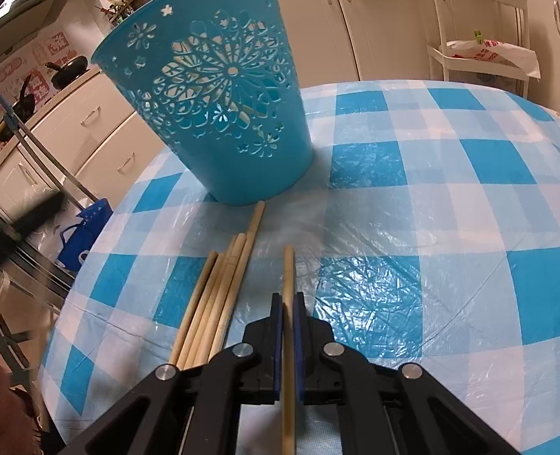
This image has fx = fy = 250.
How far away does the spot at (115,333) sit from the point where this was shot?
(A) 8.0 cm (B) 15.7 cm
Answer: B
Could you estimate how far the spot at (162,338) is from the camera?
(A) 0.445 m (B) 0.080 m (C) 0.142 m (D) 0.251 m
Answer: C
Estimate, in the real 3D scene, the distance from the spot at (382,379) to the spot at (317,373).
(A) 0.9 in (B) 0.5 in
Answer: A
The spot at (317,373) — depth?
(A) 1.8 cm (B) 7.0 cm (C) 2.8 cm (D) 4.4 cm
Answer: B
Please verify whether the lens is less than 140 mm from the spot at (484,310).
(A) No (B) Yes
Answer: B
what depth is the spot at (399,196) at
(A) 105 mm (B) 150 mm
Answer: B
